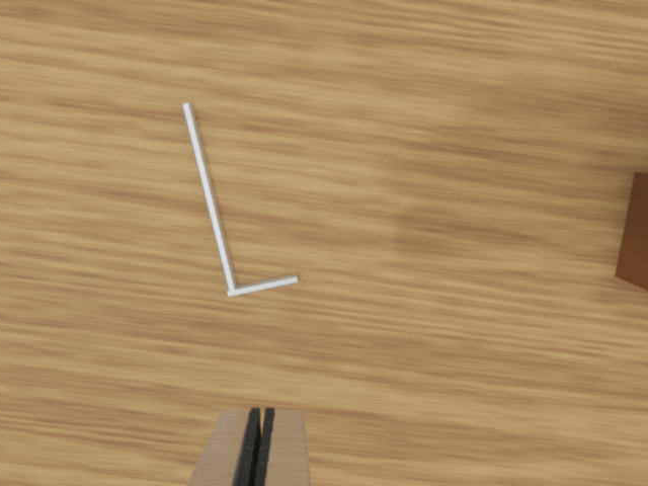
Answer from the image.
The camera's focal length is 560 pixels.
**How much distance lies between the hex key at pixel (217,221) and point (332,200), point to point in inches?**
1.8 inches.

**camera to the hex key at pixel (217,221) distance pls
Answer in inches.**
8.5 inches.

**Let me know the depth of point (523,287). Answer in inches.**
9.1 inches.

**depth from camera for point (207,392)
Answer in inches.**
9.2 inches.

